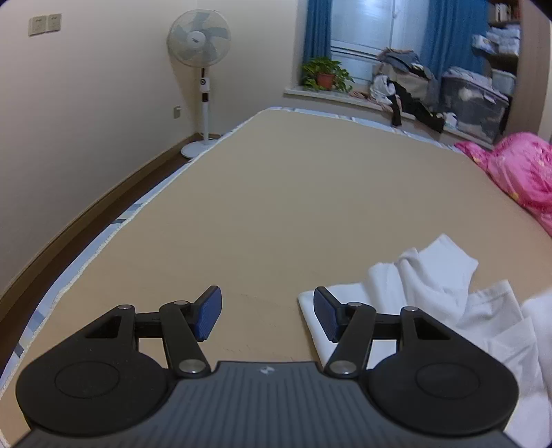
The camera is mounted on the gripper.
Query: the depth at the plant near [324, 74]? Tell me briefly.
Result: Looks like 1.831 meters.
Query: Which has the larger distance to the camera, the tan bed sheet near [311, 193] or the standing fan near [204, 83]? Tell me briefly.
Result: The standing fan, I'd say.
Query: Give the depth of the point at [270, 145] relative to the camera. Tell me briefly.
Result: 0.638 meters or so.
